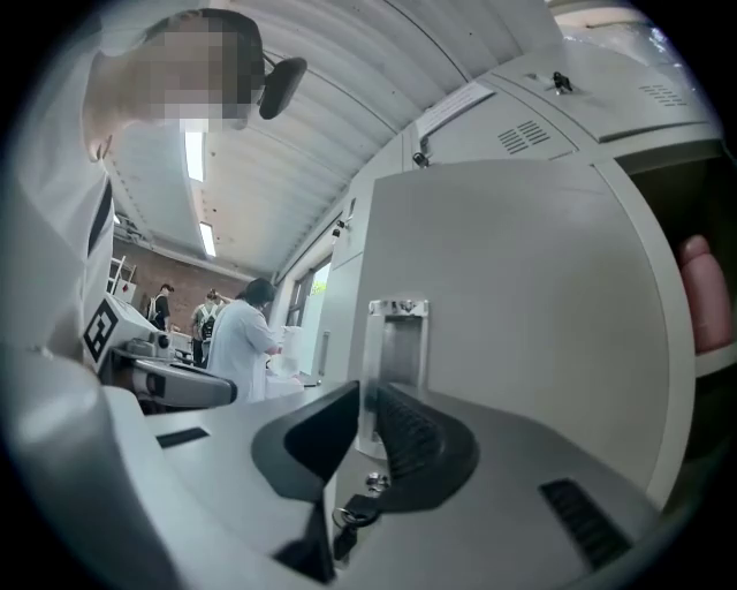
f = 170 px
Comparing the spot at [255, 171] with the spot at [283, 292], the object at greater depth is the spot at [283, 292].
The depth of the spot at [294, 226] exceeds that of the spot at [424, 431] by 8.2 ft.
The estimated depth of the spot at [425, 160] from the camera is 0.9 ft.
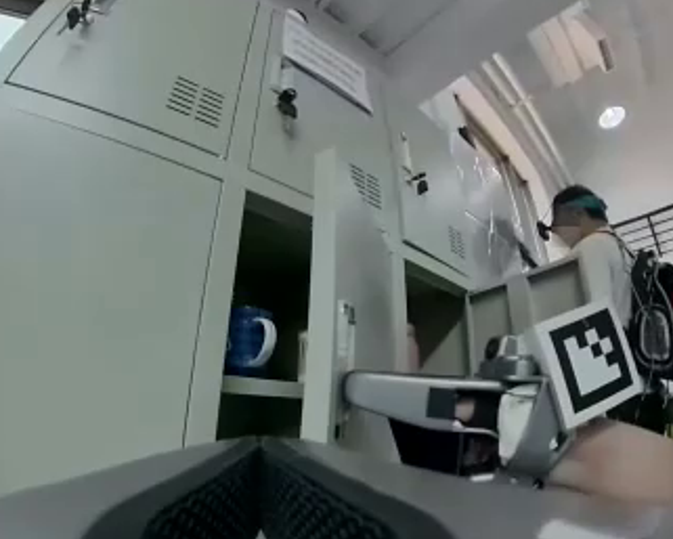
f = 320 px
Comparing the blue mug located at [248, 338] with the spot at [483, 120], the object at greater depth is the spot at [483, 120].
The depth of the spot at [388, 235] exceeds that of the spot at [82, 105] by 0.9 ft.
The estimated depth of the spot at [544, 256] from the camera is 17.7 ft.
